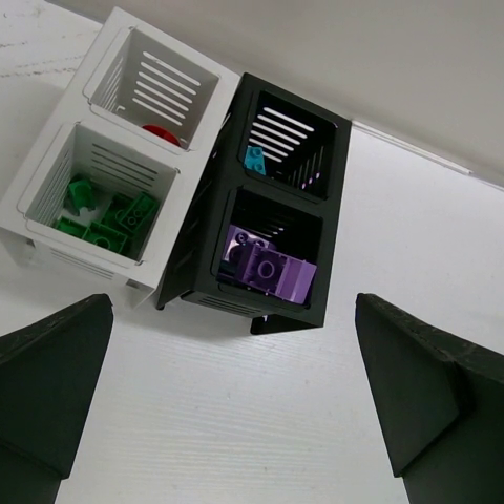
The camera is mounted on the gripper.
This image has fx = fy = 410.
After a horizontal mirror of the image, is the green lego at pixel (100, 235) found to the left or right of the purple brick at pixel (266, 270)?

Right.

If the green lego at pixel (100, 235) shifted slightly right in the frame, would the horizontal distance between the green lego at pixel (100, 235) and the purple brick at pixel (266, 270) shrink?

Yes.

